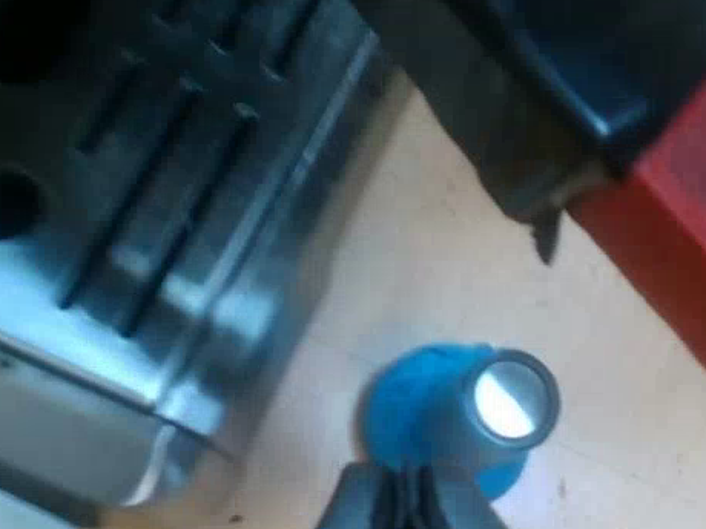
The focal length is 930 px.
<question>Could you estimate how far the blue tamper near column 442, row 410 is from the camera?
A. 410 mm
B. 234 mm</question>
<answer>B</answer>
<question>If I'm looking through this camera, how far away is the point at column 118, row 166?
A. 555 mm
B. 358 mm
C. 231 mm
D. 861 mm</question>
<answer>C</answer>
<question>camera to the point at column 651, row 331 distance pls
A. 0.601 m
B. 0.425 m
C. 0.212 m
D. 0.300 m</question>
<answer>D</answer>
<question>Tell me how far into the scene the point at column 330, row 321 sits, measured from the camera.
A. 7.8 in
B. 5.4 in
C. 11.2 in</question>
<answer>C</answer>
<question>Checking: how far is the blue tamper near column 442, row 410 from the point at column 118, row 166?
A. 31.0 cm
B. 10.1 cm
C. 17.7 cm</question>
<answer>B</answer>
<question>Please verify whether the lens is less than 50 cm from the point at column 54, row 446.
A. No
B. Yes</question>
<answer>B</answer>
